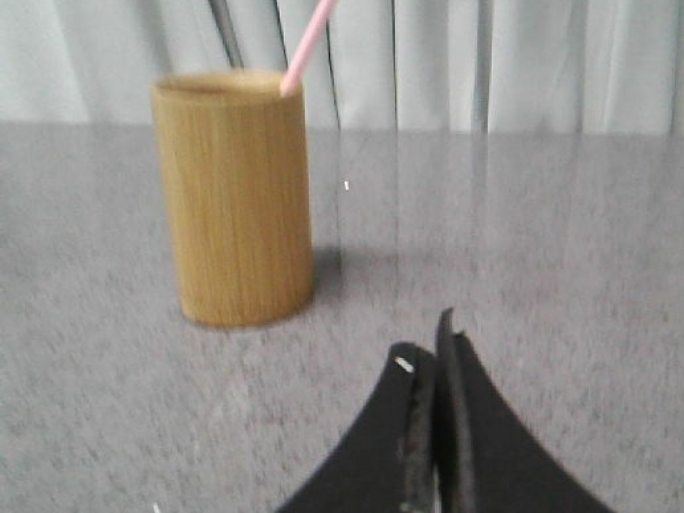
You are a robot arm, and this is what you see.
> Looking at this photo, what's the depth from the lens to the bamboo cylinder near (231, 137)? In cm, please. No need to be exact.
34cm.
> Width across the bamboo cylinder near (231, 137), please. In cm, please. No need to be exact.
8cm.
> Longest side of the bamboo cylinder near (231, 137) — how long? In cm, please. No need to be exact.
15cm.
